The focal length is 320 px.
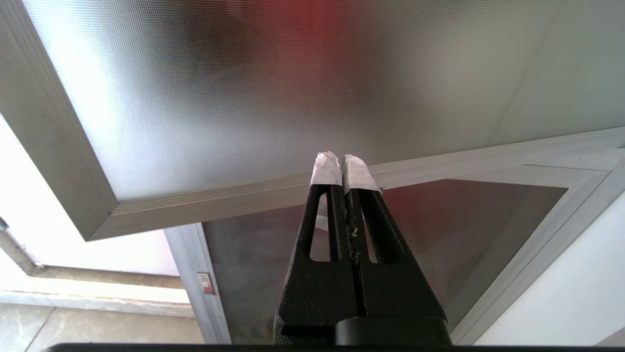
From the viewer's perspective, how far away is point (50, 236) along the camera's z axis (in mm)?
956

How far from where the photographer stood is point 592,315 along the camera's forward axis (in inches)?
18.30

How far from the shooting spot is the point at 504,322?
0.656 meters

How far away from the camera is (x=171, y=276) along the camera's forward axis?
1.067 m

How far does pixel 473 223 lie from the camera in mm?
483

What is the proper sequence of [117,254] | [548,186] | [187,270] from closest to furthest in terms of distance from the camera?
[548,186]
[187,270]
[117,254]

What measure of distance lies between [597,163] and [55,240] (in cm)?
131.1

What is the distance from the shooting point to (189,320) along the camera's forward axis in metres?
1.144

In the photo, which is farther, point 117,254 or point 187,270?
point 117,254

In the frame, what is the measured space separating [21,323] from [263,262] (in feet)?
3.670

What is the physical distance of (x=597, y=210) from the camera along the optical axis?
0.447m

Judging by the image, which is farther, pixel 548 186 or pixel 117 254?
pixel 117 254

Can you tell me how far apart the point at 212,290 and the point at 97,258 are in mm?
600

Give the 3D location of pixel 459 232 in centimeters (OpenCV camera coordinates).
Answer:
(23.1, 8.8, 49.9)

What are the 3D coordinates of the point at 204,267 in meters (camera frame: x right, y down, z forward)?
(-0.214, 0.177, 0.615)

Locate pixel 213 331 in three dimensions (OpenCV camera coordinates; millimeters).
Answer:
(-260, 395, 804)

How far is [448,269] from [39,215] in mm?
1079

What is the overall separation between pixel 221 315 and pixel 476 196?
62.1 centimetres

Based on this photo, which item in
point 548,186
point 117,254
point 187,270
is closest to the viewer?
point 548,186

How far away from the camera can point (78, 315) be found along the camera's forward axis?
3.706 feet

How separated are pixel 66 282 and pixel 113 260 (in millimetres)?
211

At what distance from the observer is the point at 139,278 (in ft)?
3.485

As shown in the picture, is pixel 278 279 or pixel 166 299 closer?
pixel 278 279
